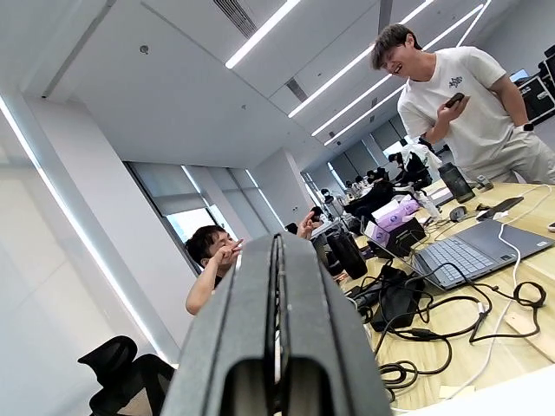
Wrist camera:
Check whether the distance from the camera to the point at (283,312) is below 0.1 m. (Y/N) Y.
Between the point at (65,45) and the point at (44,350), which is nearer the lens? The point at (44,350).
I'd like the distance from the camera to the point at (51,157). 1.56 m.
